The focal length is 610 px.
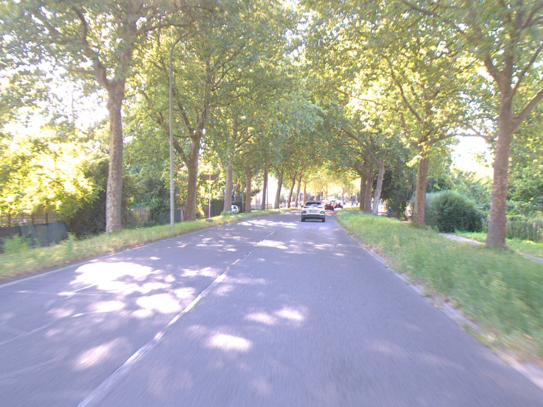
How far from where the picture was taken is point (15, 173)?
28486mm

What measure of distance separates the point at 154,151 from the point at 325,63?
15366 mm

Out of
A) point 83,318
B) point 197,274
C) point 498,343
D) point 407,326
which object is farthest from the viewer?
point 197,274

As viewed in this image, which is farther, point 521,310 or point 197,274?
point 197,274

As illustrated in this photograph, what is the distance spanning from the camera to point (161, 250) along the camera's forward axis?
18.2m

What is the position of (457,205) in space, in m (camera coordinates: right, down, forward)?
(14.82, 0.19, 47.79)

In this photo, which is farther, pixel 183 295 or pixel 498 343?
pixel 183 295

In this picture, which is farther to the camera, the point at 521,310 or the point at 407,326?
the point at 407,326

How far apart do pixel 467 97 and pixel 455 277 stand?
20.7m

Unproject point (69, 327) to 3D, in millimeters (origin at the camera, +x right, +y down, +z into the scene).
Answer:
(-2390, 1398, 7385)

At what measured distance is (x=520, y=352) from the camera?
600 centimetres

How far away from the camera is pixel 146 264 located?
14426 mm

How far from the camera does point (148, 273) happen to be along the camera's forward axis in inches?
495

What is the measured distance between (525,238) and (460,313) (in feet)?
104

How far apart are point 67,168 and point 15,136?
476 cm

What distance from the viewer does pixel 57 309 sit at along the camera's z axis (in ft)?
28.0

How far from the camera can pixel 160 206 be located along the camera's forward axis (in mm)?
55225

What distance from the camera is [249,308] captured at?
8652 mm

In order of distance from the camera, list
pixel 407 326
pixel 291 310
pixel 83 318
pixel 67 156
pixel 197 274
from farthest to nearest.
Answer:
pixel 67 156, pixel 197 274, pixel 291 310, pixel 83 318, pixel 407 326

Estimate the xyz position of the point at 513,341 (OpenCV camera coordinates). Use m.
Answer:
(2.54, 1.39, 6.28)

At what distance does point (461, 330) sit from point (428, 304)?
73.8 inches

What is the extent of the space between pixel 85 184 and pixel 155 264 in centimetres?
1986

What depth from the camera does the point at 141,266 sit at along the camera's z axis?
45.4 ft
